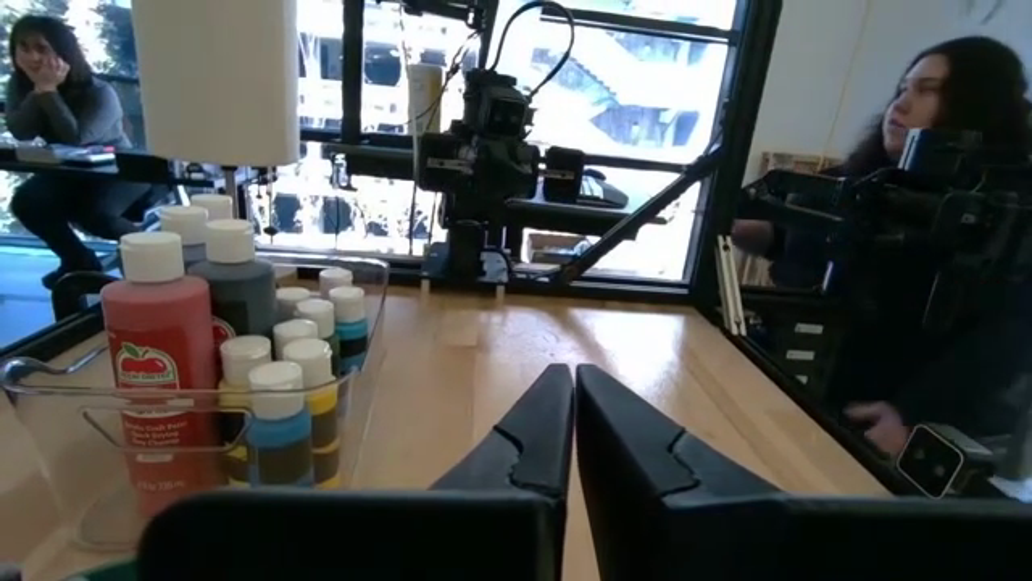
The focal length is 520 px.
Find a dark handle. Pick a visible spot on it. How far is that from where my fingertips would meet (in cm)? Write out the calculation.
Where the fingertips would meet: pixel (569, 387), depth ≈ 11.0 cm
Dark handle: pixel (76, 284), depth ≈ 56.7 cm
Forward = object depth - fingertip depth = 56.7 - 11.0 = 45.7 cm
Right of the fingertips ≈ -49.8 cm
Down from the fingertips ≈ -3.1 cm
Straight-line distance = √(forward² + right² + down²) = √(45.7² + (-49.8)² + (-3.1)²) = 67.7 cm
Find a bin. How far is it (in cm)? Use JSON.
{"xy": [70, 409], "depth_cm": 26.4}
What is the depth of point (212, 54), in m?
0.526
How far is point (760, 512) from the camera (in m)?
0.038
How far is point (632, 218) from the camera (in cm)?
74.9
